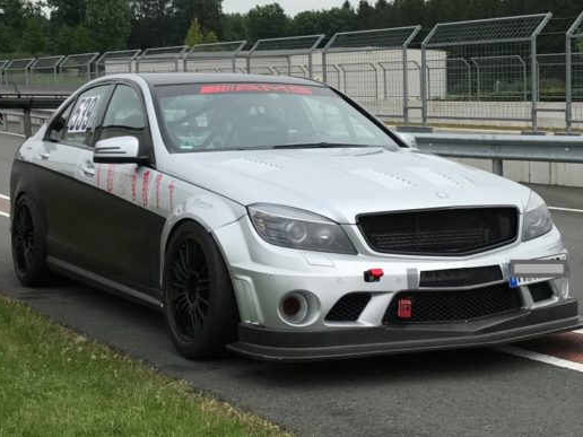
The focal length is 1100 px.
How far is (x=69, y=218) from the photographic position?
284 inches

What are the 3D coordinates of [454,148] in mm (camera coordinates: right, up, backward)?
(2195, 942, -14777)

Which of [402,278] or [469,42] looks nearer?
[402,278]

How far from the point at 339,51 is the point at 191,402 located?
52.9 ft

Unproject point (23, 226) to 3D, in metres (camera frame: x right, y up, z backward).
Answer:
(-1.96, -0.06, -8.02)

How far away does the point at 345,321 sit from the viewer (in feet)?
16.5

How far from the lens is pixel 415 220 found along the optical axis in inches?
204

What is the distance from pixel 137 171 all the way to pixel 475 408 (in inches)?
100

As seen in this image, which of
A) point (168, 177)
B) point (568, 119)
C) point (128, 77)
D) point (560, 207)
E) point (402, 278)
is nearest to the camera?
point (402, 278)

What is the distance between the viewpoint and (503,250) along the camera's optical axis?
5.30 metres

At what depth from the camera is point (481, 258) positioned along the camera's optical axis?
520 centimetres

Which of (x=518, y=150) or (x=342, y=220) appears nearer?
(x=342, y=220)

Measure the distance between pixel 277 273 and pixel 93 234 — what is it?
2143mm

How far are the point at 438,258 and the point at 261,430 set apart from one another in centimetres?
128

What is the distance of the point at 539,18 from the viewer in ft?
54.5

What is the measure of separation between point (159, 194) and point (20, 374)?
1.30 meters

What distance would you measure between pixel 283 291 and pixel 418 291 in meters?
0.62

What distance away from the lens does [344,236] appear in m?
5.08

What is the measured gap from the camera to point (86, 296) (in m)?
7.74

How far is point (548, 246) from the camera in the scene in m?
5.47

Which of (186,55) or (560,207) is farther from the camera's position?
(186,55)

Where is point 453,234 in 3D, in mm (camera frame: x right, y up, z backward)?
(771, -75, -5229)

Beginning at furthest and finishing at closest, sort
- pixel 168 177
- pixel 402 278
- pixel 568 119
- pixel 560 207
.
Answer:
pixel 568 119 → pixel 560 207 → pixel 168 177 → pixel 402 278
